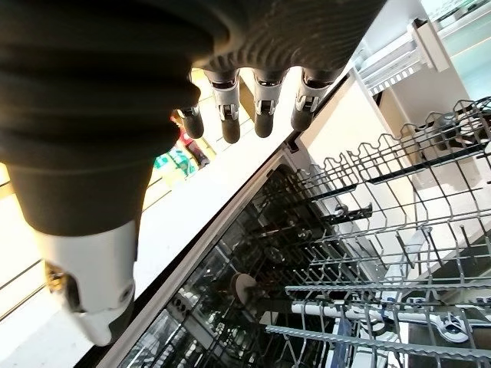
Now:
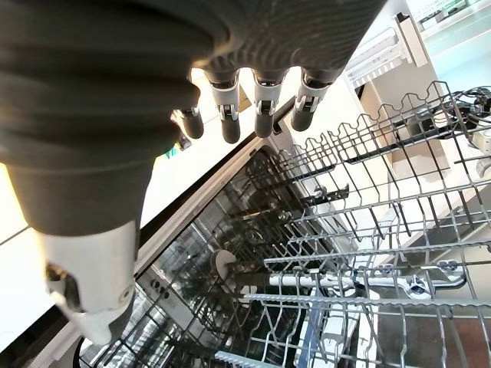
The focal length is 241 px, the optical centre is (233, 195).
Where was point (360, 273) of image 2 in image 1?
[388, 306]
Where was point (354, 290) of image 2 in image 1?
[382, 324]
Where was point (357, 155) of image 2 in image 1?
[380, 175]
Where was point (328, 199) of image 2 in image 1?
[350, 218]
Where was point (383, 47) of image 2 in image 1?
[401, 53]
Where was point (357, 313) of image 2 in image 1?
[386, 351]
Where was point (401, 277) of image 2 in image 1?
[434, 313]
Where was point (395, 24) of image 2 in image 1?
[412, 30]
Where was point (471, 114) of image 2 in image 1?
out of view
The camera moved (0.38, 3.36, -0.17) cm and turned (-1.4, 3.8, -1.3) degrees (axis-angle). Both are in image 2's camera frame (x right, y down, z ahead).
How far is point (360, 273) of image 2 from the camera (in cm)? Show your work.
In image 1: (388, 306)
Lens distortion: small
With the camera's turn undone = (388, 306) rotated by (1.4, -3.8, 1.3) degrees = (362, 298)
Parallax in y = 298 − 273 = 25 px
Pixels from centre = 298 − 195 = 103 px
Depth = (focal length × move down − pixels from centre × move ahead) / parallax = (241 × 3.36 − 103 × (-0.17)) / 25 = (809.76 − (-17.51)) / 25 = 827.27 / 25 = 33.1 cm
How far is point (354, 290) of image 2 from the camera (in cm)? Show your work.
In image 1: (382, 324)
Lens distortion: small
With the camera's turn undone = (382, 324) rotated by (1.4, -3.8, 1.3) degrees = (356, 315)
Parallax in y = 315 − 290 = 25 px
Pixels from centre = 315 − 195 = 120 px
Depth = (focal length × move down − pixels from centre × move ahead) / parallax = (241 × 3.36 − 120 × (-0.17)) / 25 = (809.76 − (-20.4)) / 25 = 830.16 / 25 = 33.2 cm
